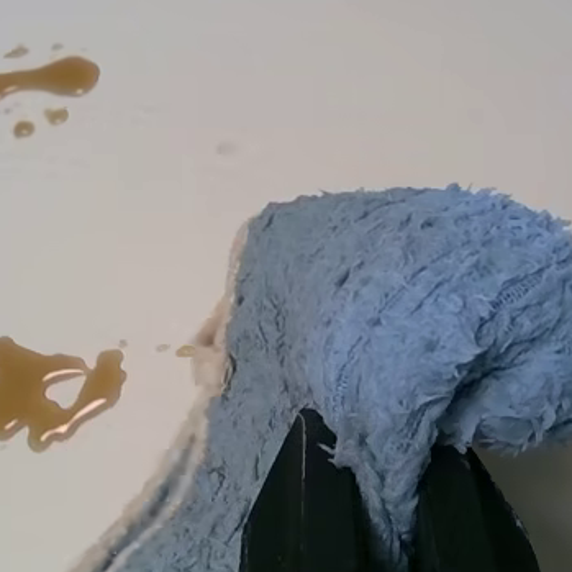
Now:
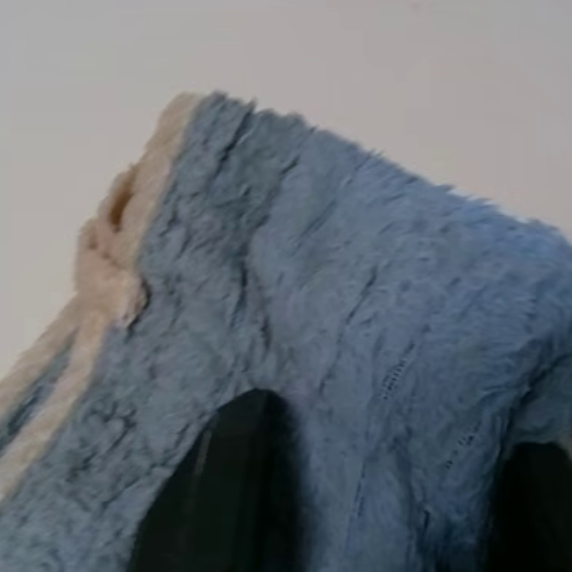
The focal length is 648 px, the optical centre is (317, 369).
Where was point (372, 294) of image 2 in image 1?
moved
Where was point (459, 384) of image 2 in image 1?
moved
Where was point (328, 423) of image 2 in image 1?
moved
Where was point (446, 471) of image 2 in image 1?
moved
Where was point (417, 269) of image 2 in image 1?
moved
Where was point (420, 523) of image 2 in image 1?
moved
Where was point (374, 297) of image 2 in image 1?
moved
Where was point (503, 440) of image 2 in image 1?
on the gripper
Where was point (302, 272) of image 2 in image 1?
moved
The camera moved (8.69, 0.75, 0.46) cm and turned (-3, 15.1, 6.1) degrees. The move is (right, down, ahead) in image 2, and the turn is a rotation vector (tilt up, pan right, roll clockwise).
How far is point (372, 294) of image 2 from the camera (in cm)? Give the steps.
Match in image 1: it moved, so can't triangulate
Estimated depth: about 10.8 cm
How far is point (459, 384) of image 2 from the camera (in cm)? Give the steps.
Match in image 1: it moved, so can't triangulate
Estimated depth: about 9.9 cm
